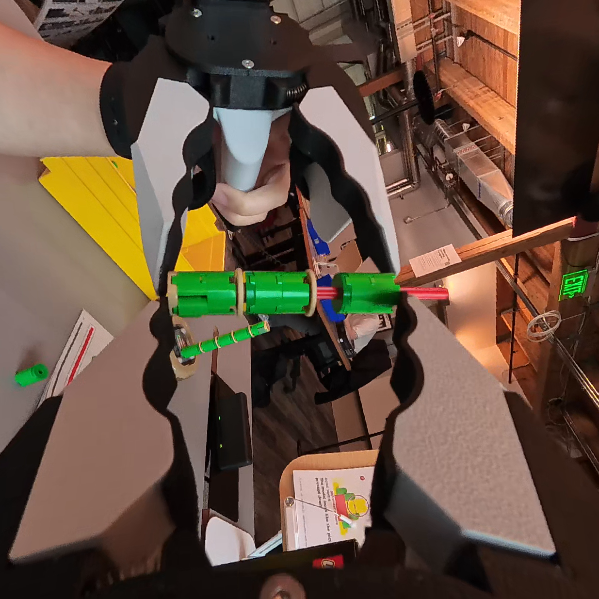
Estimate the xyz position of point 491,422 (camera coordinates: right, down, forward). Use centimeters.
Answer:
(3.9, 2.6, 8.0)

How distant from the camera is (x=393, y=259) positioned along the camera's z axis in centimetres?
16.6

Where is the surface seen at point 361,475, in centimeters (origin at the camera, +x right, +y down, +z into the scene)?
(9.1, 26.3, 56.3)

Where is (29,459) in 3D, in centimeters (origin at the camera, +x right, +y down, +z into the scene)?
(-5.1, 3.0, 7.0)

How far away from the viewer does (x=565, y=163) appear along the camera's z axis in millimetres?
3189

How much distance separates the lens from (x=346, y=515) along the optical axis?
1.697 ft

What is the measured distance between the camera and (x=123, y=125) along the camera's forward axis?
28.3 cm

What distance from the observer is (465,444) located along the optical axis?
7.5cm

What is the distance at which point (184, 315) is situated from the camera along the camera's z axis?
0.440 feet

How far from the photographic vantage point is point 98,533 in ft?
0.19

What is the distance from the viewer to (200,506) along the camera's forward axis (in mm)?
550

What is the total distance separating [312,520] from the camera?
509mm
